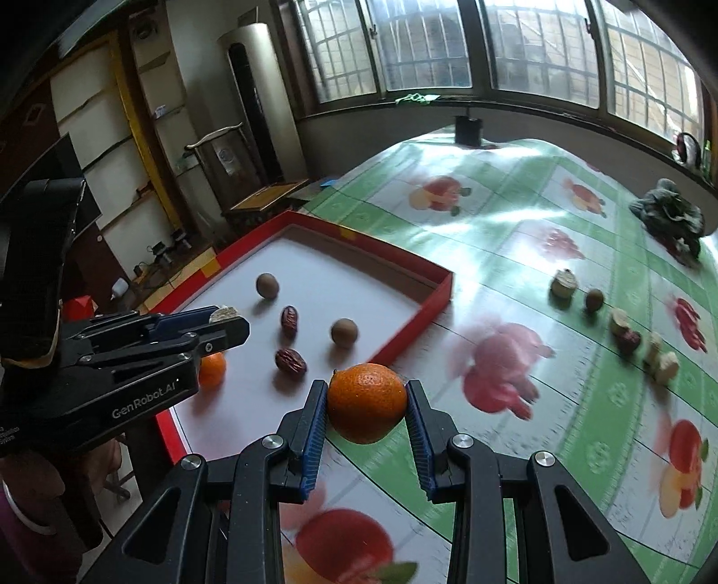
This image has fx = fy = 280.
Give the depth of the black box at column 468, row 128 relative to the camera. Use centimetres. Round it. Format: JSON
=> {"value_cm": 41}
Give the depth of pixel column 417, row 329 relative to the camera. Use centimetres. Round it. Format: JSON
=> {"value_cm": 21}
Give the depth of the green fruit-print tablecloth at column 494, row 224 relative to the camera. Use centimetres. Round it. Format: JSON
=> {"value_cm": 32}
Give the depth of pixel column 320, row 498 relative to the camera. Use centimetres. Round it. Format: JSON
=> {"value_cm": 15}
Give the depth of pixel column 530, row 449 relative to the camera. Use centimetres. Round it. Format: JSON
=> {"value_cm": 14}
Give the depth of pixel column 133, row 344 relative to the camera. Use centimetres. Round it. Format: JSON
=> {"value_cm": 14}
